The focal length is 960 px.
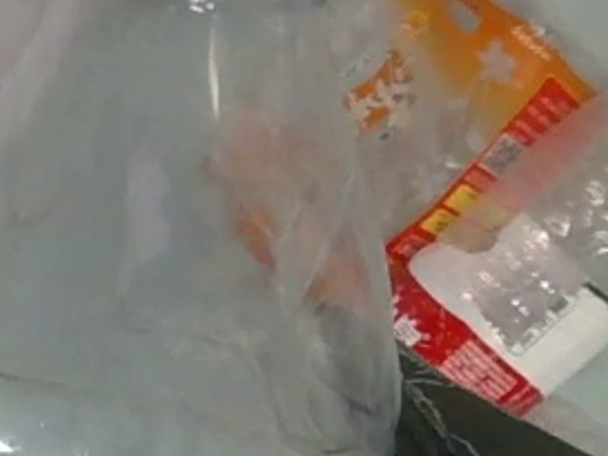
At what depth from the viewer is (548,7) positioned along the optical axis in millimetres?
419

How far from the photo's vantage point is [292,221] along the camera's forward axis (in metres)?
0.095

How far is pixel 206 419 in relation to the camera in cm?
9.0

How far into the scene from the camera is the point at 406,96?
1.204ft

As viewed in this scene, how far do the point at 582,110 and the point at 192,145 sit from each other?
278 mm

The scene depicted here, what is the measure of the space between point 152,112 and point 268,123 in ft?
0.037

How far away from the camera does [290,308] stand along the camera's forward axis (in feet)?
0.308

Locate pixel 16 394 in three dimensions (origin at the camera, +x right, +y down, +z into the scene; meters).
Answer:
(-0.027, 0.016, 0.088)

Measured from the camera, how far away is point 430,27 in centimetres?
36.3

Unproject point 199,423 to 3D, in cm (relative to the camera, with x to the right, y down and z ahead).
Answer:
(-1.0, 1.8, 9.0)

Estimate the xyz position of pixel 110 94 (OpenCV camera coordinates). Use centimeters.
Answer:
(-1.8, -1.3, 8.9)

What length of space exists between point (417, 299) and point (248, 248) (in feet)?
0.809

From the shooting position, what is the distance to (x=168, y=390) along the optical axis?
8.9 cm

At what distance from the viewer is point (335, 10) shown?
41.2 cm

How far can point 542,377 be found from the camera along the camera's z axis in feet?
1.069
